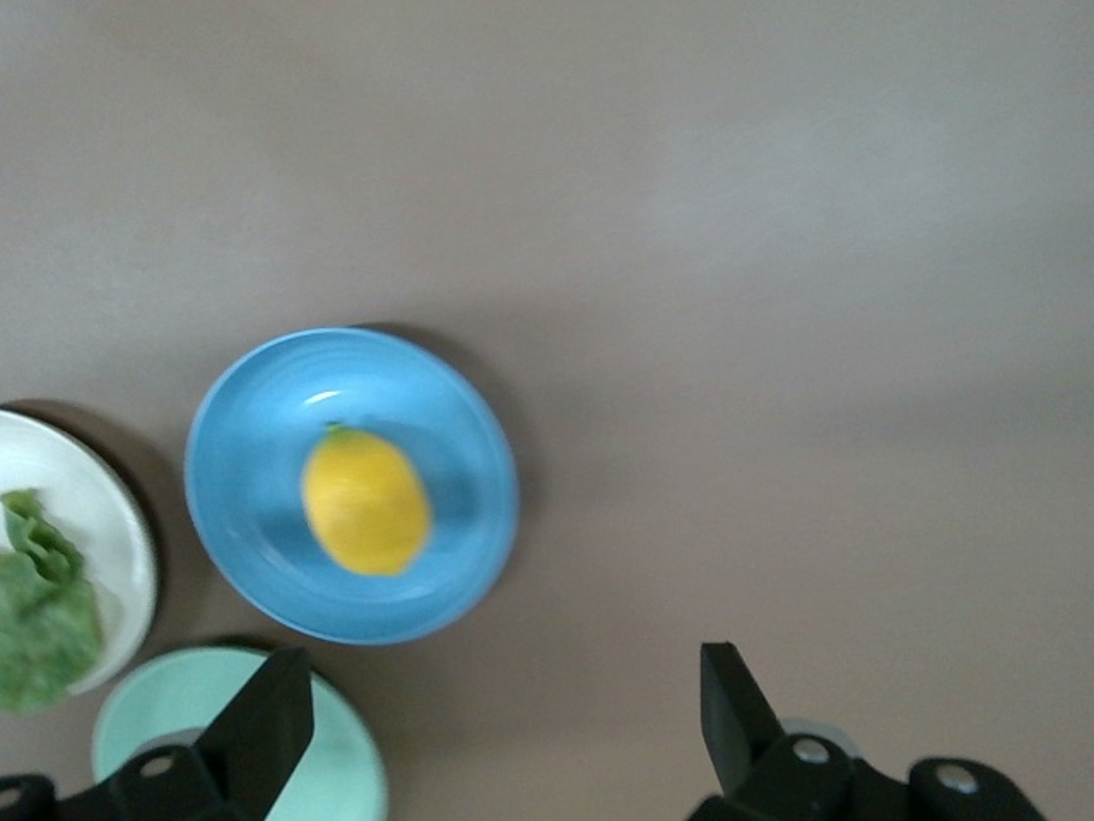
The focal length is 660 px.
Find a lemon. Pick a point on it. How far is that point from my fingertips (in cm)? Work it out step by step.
Where the fingertips would meet: pixel (507, 654), depth ≈ 16.4 cm
Lemon: pixel (366, 503), depth ≈ 35.0 cm
Forward = object depth - fingertip depth = 35.0 - 16.4 = 18.6 cm
Right of the fingertips ≈ -8.7 cm
Down from the fingertips ≈ -1.2 cm
Straight-line distance = sqrt(forward^2 + right^2 + down^2) = sqrt(18.6^2 + (-8.7)^2 + (-1.2)^2) = 20.6 cm
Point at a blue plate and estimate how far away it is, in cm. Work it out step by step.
Pixel: (267, 411)
Opposite edges: (187, 486), (517, 486)
Size in pixels = 517 - 187 = 330 px
Physical size ≈ 20.2 cm
Depth = focal length * physical size / size in pixels = 660 * 20.2 / 330 = 40.4 cm
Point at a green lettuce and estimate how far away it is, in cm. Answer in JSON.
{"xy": [52, 637], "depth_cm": 43.1}
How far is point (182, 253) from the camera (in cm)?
39.2
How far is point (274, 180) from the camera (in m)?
0.38
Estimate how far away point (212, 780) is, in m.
0.10
